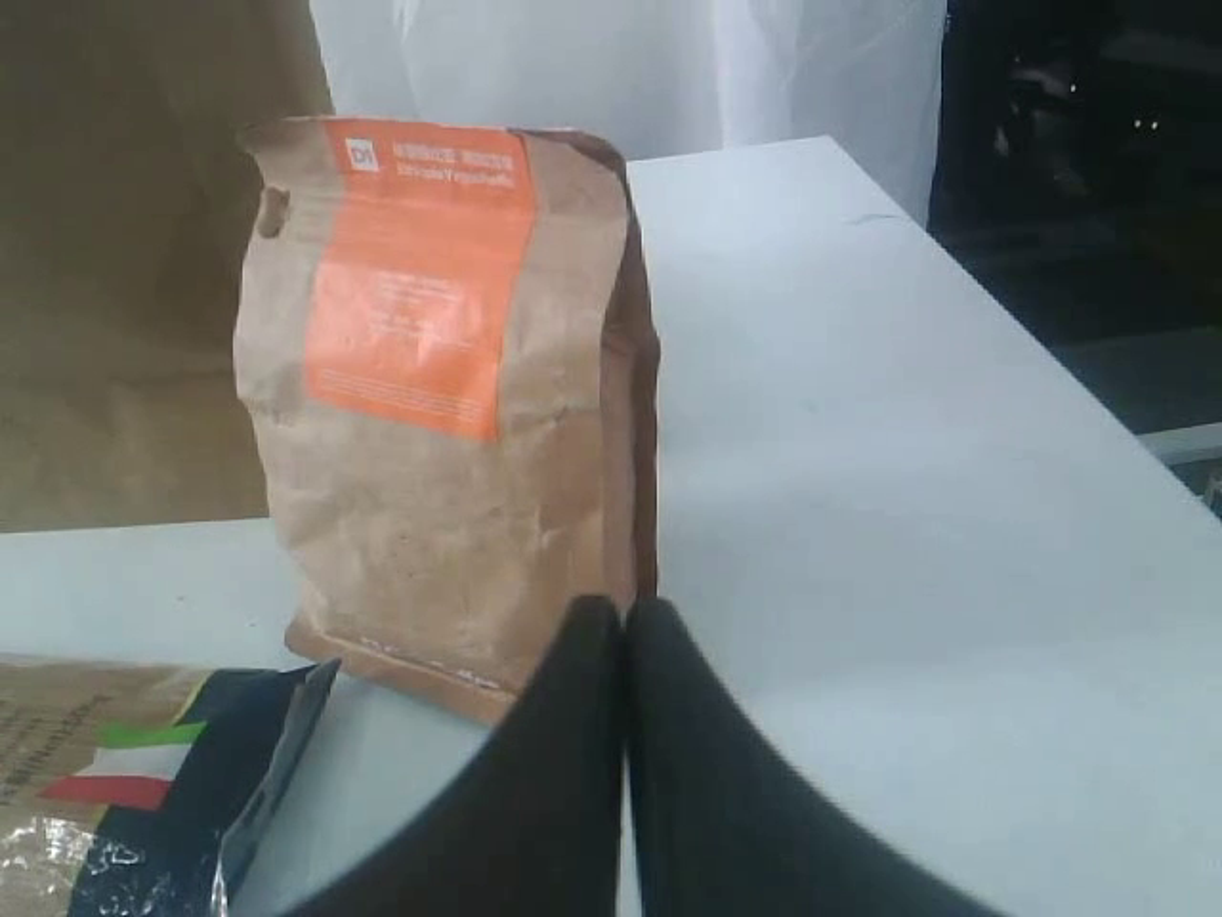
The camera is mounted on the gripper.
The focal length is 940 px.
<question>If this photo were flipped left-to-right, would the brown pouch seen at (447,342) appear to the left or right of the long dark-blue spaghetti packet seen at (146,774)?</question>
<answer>left</answer>
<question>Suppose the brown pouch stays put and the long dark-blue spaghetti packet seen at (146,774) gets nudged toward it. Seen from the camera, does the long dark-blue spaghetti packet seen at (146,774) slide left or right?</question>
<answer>right</answer>
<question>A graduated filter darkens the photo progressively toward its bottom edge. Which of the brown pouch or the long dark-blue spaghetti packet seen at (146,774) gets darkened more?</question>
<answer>the long dark-blue spaghetti packet</answer>
